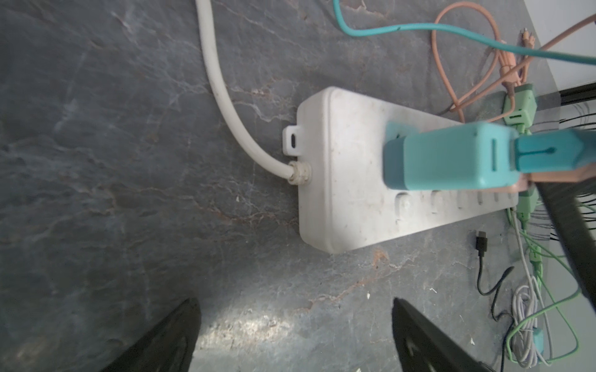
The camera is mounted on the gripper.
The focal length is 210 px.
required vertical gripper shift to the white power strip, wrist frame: up: 3 centimetres
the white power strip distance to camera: 11 centimetres
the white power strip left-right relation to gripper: right
